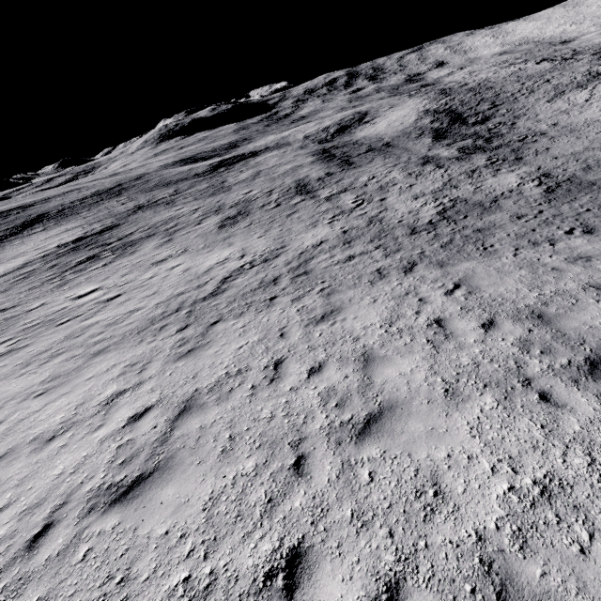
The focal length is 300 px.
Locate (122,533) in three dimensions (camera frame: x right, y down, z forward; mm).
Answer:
(-2563, 3361, 4328)

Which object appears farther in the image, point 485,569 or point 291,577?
point 291,577

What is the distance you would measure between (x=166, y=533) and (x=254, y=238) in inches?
669

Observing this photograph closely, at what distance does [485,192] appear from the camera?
1736cm

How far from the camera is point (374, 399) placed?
5621 mm

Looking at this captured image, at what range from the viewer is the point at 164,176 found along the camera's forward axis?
53.5 metres

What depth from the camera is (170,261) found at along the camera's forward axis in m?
19.2

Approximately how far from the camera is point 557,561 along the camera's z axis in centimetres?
304

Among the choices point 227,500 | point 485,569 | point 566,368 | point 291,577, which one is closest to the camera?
point 485,569

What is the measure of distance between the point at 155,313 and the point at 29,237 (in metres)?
38.3

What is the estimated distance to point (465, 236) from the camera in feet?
41.7

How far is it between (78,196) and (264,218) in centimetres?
4833

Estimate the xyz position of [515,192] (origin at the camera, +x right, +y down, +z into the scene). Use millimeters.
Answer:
(11726, -5876, 16422)

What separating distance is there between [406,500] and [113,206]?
163ft

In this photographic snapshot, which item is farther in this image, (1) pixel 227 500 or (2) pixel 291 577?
(1) pixel 227 500

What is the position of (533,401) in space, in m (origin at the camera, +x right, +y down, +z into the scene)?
(3.78, 1.63, 4.86)

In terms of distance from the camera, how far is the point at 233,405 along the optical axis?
633 centimetres

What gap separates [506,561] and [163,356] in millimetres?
8630

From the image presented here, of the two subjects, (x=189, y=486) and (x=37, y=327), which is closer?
(x=189, y=486)

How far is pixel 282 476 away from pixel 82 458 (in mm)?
4250

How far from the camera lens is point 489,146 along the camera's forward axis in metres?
27.3

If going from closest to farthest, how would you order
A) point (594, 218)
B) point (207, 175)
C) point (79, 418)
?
point (79, 418) → point (594, 218) → point (207, 175)

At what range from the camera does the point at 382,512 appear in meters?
3.83
